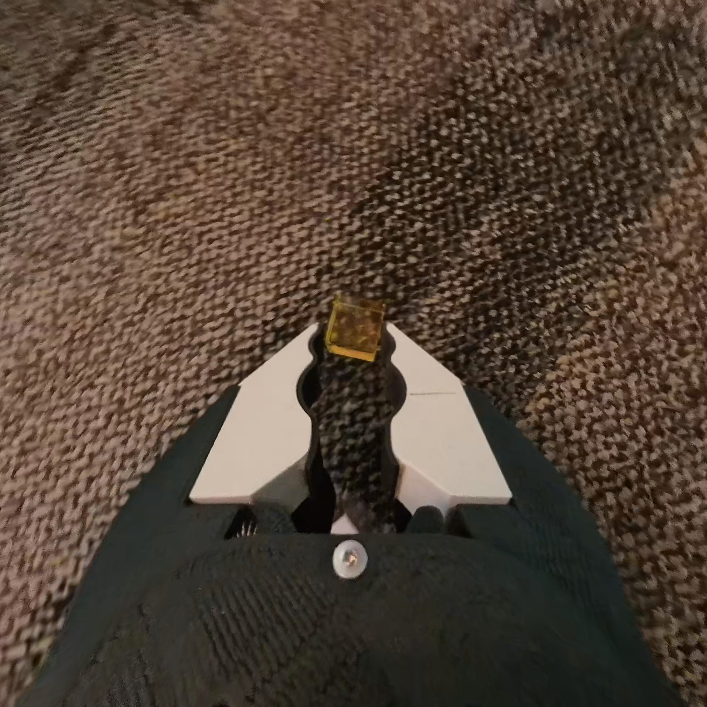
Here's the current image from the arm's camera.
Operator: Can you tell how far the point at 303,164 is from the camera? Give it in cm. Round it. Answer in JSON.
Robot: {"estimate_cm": 19}
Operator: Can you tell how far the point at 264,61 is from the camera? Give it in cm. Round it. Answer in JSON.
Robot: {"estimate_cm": 20}
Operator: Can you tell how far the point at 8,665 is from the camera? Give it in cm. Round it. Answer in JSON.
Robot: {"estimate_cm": 15}
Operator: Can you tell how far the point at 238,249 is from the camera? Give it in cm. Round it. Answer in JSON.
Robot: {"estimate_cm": 18}
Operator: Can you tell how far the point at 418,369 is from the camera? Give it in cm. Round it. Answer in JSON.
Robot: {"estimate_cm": 10}
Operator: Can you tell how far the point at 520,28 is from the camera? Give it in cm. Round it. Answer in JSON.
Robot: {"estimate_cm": 19}
